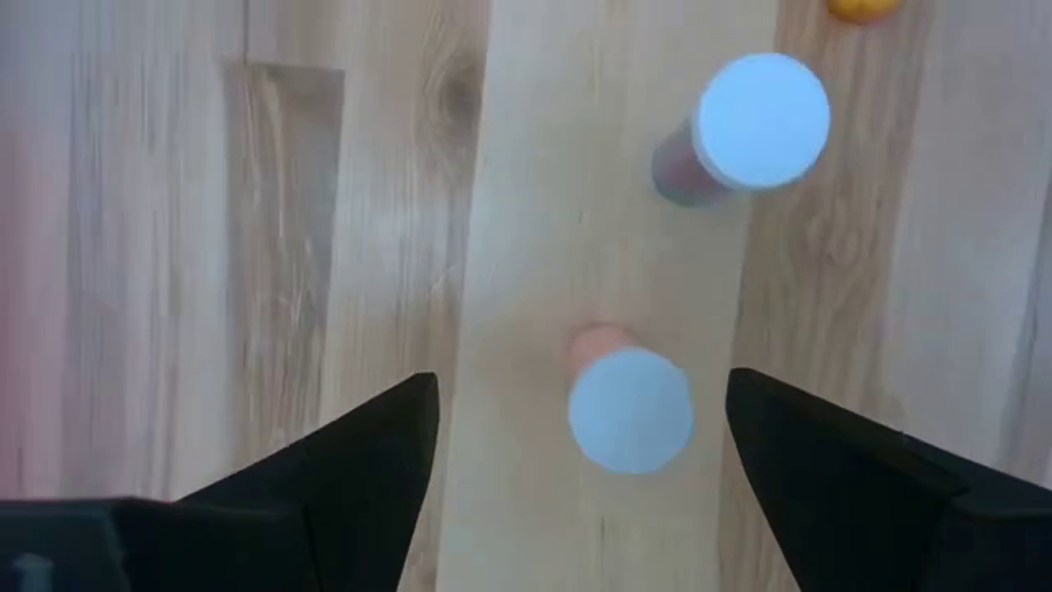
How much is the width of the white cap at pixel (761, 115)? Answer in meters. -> 0.028m.
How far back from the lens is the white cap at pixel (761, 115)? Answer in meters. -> 0.106m.
